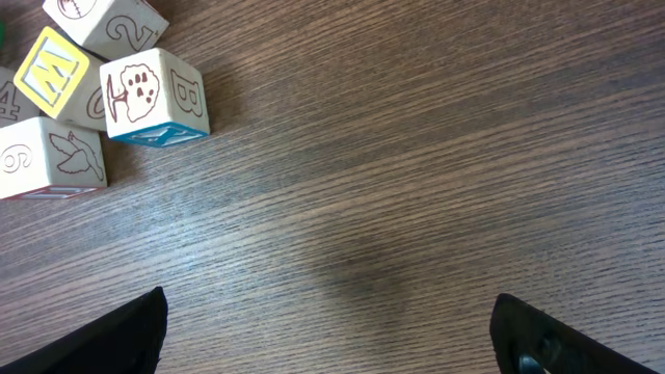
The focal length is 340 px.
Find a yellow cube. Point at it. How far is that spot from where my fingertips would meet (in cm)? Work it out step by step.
Where the fingertips would meet: at (328, 309), depth ≈ 9.5 cm
Yellow cube: at (57, 71), depth ≈ 14.2 cm
Forward = object depth - fingertip depth = 14.2 - 9.5 = 4.7 cm
Right of the fingertips ≈ -11.5 cm
Down from the fingertips ≈ -8.4 cm
Distance = √(forward² + right² + down²) = √(4.7² + (-11.5)² + (-8.4)²) = 15.0 cm
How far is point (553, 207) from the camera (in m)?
0.129
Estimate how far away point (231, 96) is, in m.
0.158
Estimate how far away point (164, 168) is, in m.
0.164
